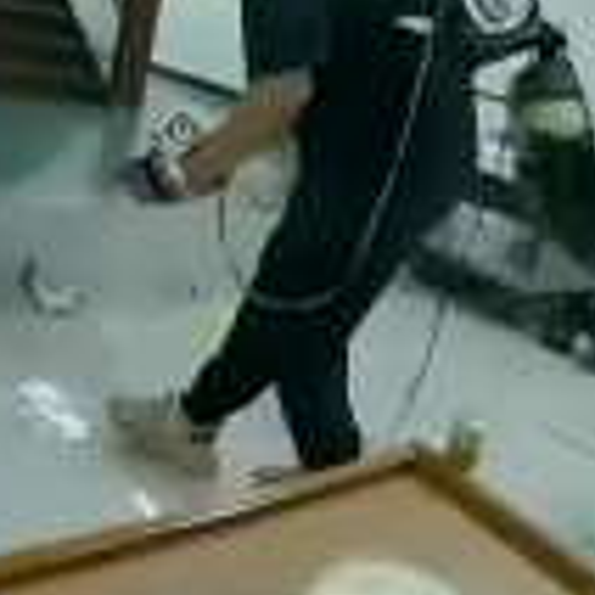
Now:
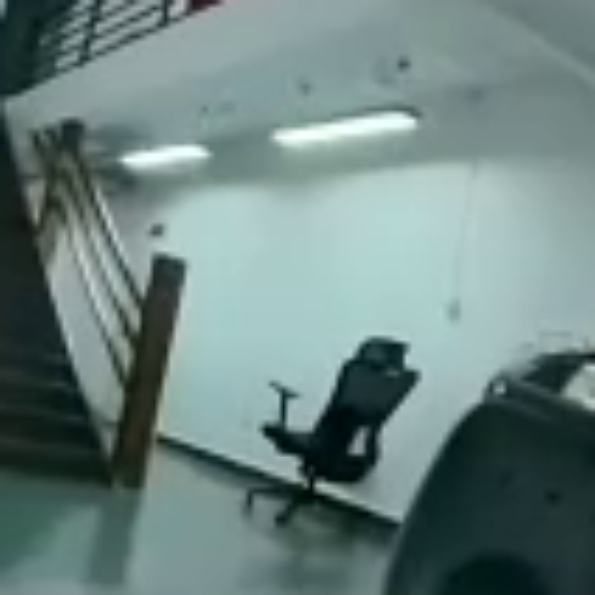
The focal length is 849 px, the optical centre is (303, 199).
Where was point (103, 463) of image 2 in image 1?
[102, 86]
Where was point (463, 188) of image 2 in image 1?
out of view
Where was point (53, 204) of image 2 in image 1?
out of view
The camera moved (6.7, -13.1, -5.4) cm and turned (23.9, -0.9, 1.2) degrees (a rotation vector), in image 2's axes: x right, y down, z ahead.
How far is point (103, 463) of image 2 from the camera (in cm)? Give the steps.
In image 1: (102, 86)
Lens distortion: too large to triangulate
Depth by eye: about 443.0 cm
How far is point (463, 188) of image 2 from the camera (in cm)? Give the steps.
In image 1: out of view, so can't triangulate
Depth by eye: about 470.4 cm
